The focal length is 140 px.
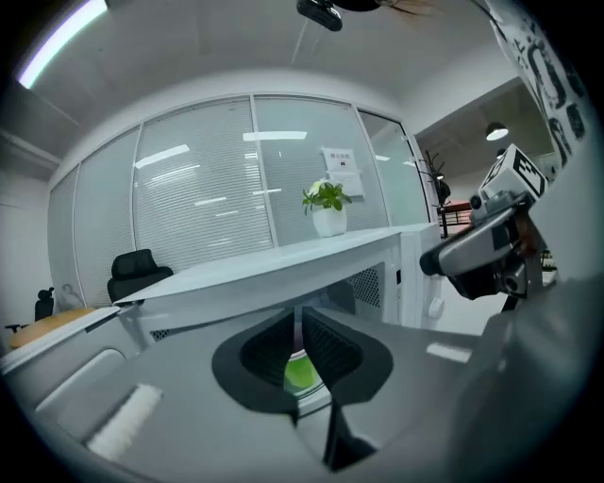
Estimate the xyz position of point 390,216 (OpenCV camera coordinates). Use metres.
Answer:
(0.927, -0.233, 1.296)

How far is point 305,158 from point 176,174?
3.304ft

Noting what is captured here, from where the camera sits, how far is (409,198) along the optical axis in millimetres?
1500

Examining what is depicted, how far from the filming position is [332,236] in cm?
33.7

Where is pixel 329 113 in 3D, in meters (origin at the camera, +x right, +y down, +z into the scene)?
(0.312, -1.280, 1.150)

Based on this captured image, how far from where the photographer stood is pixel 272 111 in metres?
1.00

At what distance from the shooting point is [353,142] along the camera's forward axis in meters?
1.21

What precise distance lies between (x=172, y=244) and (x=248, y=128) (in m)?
1.07

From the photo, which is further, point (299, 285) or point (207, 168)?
point (207, 168)

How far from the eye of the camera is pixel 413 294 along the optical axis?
17.6 cm

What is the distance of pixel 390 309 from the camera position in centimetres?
18.6

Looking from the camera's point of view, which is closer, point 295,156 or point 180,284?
point 180,284

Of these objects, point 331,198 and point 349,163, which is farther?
point 349,163

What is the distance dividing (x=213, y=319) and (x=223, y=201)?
97.7 cm

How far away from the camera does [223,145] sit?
0.90 m

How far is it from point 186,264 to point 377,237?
3.636ft

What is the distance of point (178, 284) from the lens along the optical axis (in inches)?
4.72
